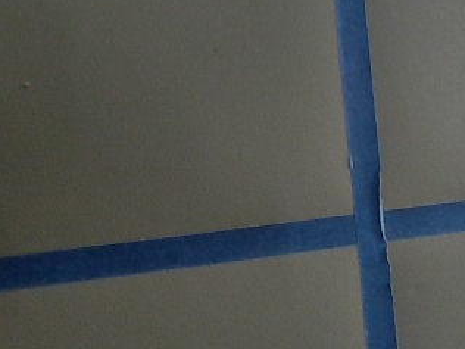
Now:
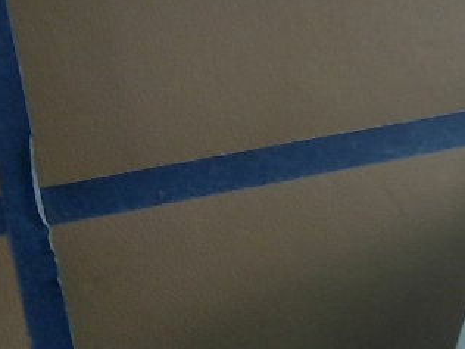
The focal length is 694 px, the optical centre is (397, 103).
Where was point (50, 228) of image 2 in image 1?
[388, 243]
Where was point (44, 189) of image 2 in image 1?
[386, 211]
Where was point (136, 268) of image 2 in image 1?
[445, 281]
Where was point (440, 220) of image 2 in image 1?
out of view
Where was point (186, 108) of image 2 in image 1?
out of view
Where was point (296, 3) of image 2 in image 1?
out of view
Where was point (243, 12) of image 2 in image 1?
out of view
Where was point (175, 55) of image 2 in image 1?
out of view
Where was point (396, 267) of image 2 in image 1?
out of view
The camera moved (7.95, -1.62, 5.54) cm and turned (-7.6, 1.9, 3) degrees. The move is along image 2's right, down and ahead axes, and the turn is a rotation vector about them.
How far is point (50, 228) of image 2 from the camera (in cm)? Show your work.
In image 1: (388, 243)
Lens distortion: small
Corrected for the turn = (388, 243) rotated by (7.6, -1.9, -3) degrees = (370, 150)
Shift in x = 370 - 50 = 320 px
Pixels from centre = 370 - 397 = -27 px
Depth = (focal length * move right - pixels from centre * move ahead) / shift = (694 * 7.95 - (-27) * 5.54) / 320 = (5517.3 - (-149.58)) / 320 = 5666.88 / 320 = 17.7 cm
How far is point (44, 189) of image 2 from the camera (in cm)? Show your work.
In image 1: (386, 211)
Lens distortion: small
Corrected for the turn = (386, 211) rotated by (7.6, -1.9, -3) degrees = (366, 119)
Shift in x = 366 - 44 = 322 px
Pixels from centre = 366 - 397 = -31 px
Depth = (focal length * move right - pixels from centre * move ahead) / shift = (694 * 7.95 - (-31) * 5.54) / 322 = (5517.3 - (-171.74)) / 322 = 5689.04 / 322 = 17.7 cm
